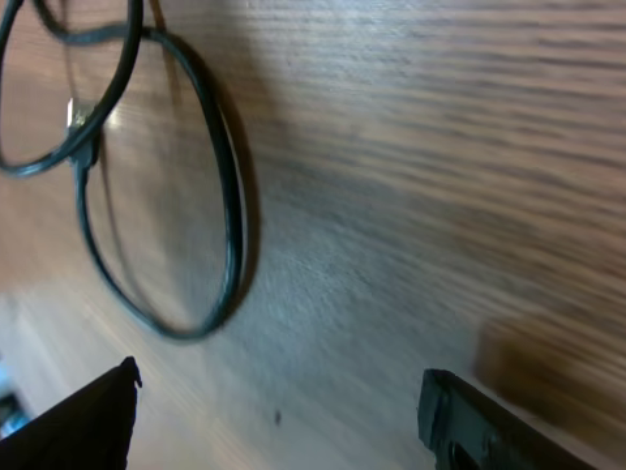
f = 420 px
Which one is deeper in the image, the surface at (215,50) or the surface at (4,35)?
The surface at (4,35).
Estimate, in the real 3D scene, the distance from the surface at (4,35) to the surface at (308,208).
About 27.8 centimetres.
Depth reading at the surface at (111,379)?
About 8.1 centimetres.
